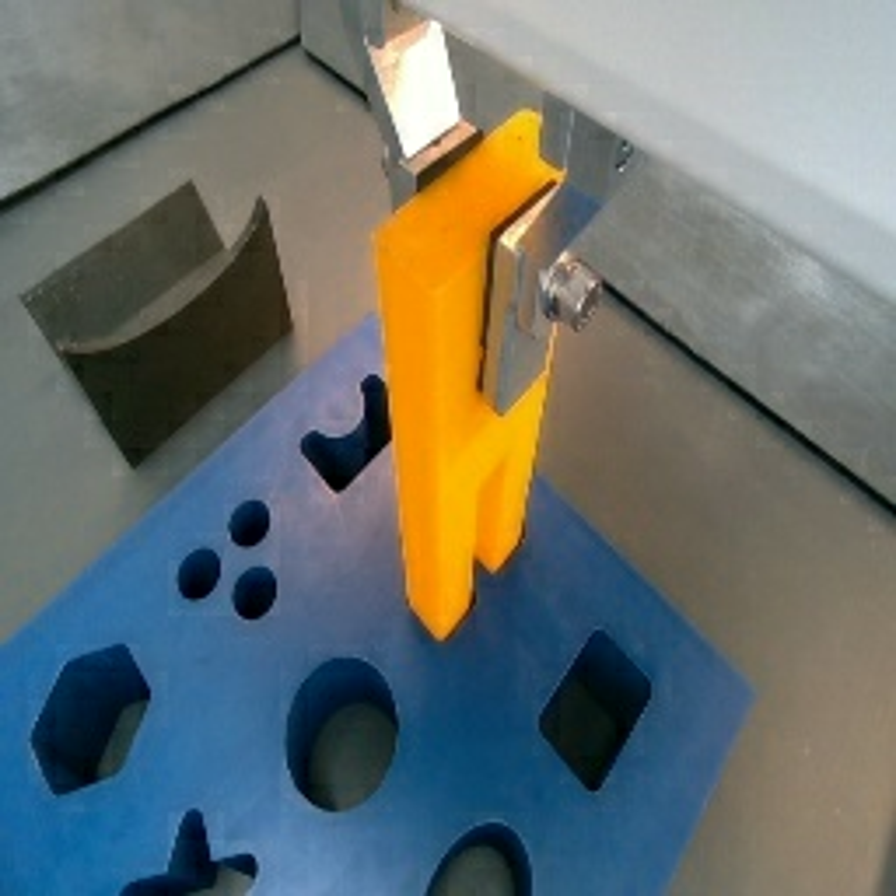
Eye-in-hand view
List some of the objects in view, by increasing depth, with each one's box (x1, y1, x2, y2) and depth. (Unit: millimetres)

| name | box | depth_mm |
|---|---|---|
| blue shape sorting board | [0, 318, 749, 896] | 209 |
| dark gray curved block | [24, 182, 290, 466] | 288 |

